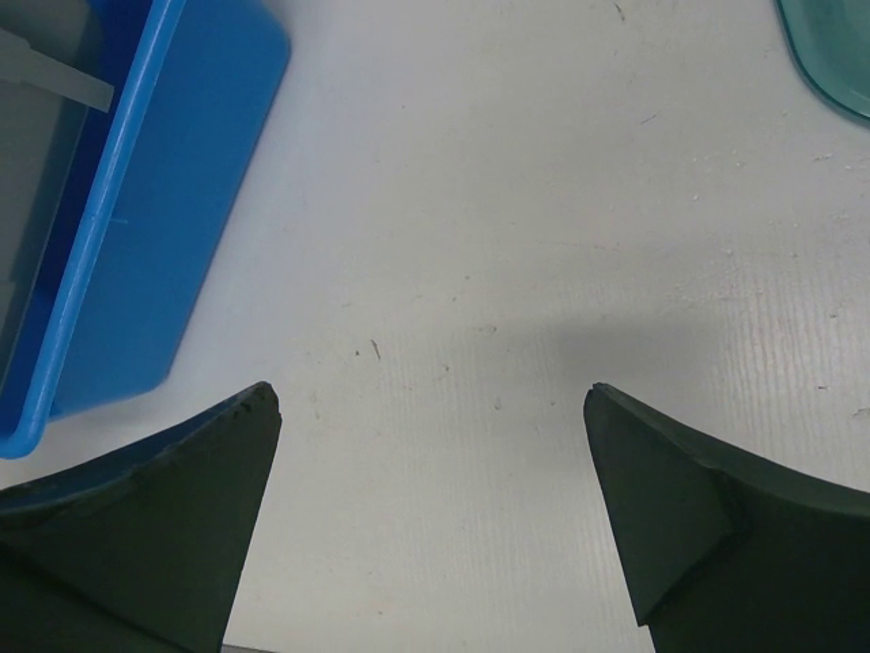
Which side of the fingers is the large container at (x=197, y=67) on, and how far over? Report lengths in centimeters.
Left: 15.2 centimeters
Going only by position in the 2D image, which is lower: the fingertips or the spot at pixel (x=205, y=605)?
The spot at pixel (x=205, y=605)
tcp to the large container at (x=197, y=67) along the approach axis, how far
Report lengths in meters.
0.260 meters
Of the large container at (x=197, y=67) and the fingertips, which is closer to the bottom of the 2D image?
The fingertips
